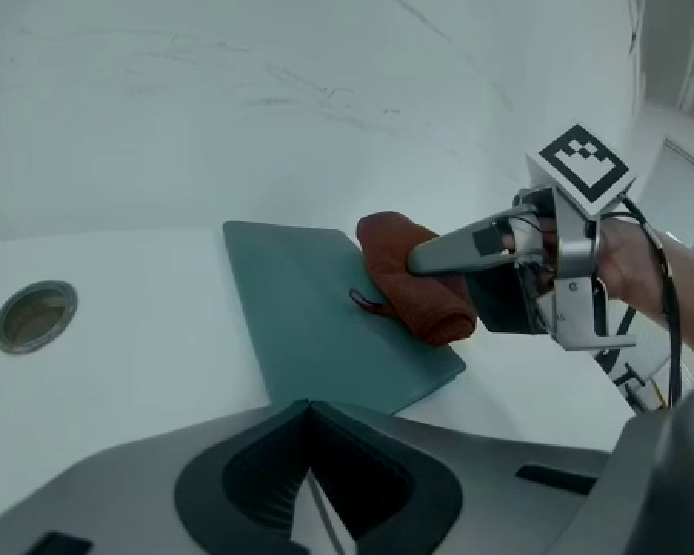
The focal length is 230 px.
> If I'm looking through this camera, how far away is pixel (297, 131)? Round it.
23 centimetres from the camera.
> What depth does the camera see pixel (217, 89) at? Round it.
Close to 17 centimetres.
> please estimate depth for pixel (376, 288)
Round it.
About 23 centimetres.
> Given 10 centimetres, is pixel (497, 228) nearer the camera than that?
No.
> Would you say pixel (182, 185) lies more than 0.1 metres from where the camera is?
Yes.
